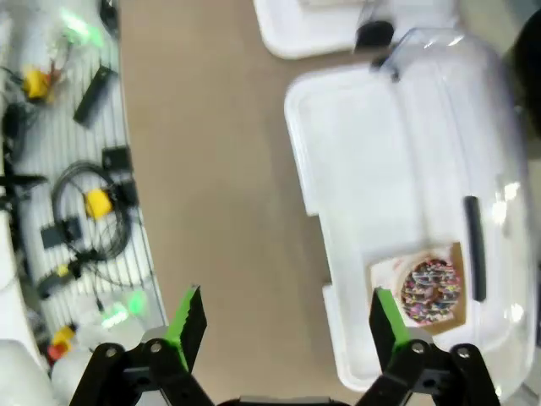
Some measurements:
distance from camera to the surface at [86, 384]	3 inches
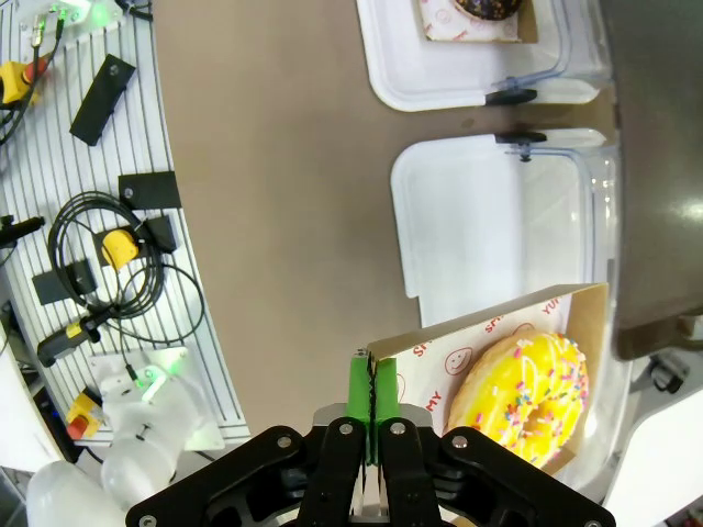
distance from camera to the surface at [204, 508]	3 inches
